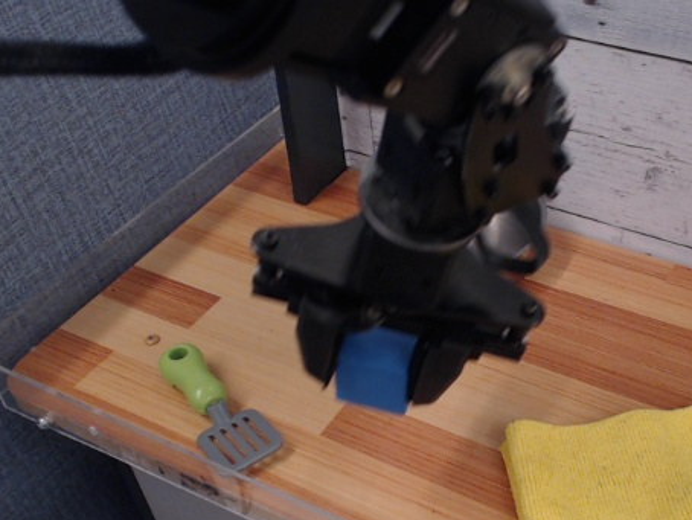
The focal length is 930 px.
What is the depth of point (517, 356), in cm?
34.4
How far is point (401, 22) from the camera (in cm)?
19.4
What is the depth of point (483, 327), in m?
0.338
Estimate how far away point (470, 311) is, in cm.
31.8
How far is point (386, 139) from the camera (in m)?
0.264
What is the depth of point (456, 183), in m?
0.257
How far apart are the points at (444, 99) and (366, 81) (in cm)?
2.0
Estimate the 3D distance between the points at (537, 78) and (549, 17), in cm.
1.6
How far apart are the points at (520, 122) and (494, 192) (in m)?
0.028
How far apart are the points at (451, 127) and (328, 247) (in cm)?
10.5
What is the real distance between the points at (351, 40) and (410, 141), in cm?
6.5
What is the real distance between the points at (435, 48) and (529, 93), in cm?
3.7
